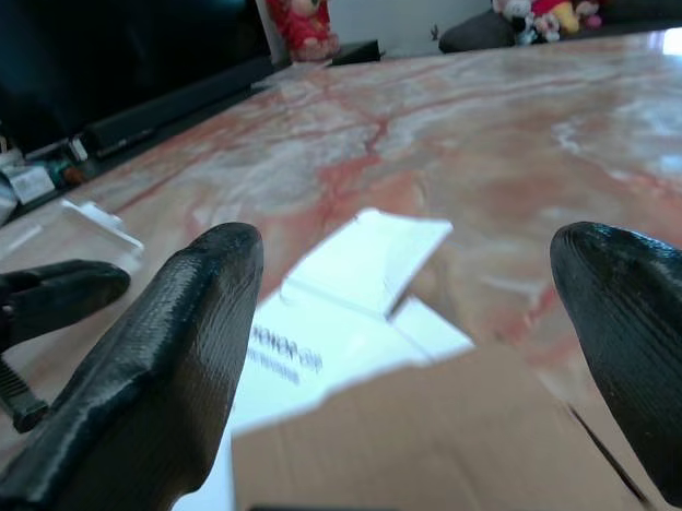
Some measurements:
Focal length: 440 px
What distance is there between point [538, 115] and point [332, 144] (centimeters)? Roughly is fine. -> 20 centimeters.
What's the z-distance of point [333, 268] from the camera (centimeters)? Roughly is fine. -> 22 centimeters.
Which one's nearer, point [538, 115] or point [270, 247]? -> Point [270, 247].
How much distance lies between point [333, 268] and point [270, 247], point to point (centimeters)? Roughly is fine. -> 11 centimeters.
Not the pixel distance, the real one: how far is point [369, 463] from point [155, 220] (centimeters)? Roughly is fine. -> 34 centimeters.
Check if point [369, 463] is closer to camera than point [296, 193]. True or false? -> True.
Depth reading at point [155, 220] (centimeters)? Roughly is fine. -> 41 centimeters.
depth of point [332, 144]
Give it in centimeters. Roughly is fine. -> 47 centimeters.
